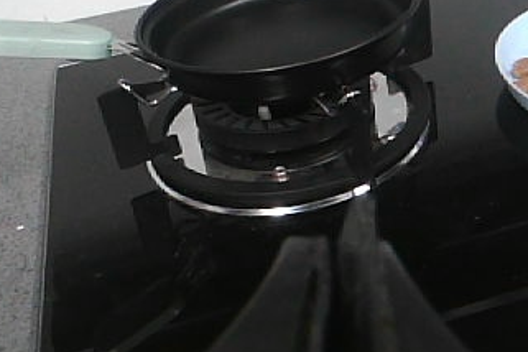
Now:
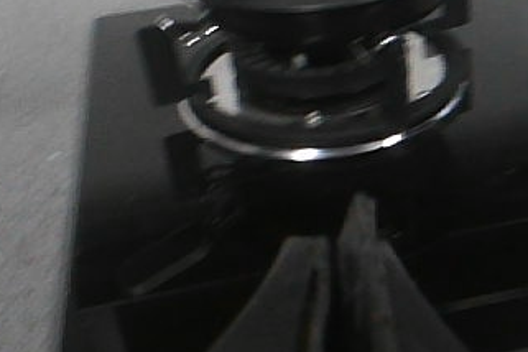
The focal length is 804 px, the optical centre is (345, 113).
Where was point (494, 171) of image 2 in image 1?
[460, 217]
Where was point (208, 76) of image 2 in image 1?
[171, 134]
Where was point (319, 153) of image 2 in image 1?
[288, 209]
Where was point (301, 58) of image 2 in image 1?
[265, 110]
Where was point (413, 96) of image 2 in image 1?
[379, 139]
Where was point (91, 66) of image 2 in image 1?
[54, 124]
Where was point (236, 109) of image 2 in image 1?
[201, 166]
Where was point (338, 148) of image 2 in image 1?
[306, 203]
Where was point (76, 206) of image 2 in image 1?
[45, 282]
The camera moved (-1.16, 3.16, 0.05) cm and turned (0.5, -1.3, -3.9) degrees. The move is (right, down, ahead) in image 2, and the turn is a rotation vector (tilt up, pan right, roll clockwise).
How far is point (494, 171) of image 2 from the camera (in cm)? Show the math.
Match in image 1: (460, 217)
Lens distortion: small
With the camera's turn undone = (460, 217) rotated by (-0.5, 1.3, 3.9) degrees = (471, 233)
Disparity in y = 233 − 171 = 62 px
Pixels from centre = 233 − 113 = 120 px
Depth = (focal length × move down − pixels from centre × move ahead) / disparity = (804 × 3.16 − 120 × 0.05) / 62 = (2540.64 − 6) / 62 = 2534.64 / 62 = 40.9 cm
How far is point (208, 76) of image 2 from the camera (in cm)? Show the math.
Match in image 1: (171, 134)
Lens distortion: small
With the camera's turn undone = (171, 134) rotated by (-0.5, 1.3, 3.9) degrees = (189, 130)
Disparity in y = 130 − 76 = 54 px
Pixels from centre = 130 − 113 = 17 px
Depth = (focal length × move down − pixels from centre × move ahead) / disparity = (804 × 3.16 − 17 × 0.05) / 54 = (2540.64 − 0.85) / 54 = 2539.79 / 54 = 47.0 cm
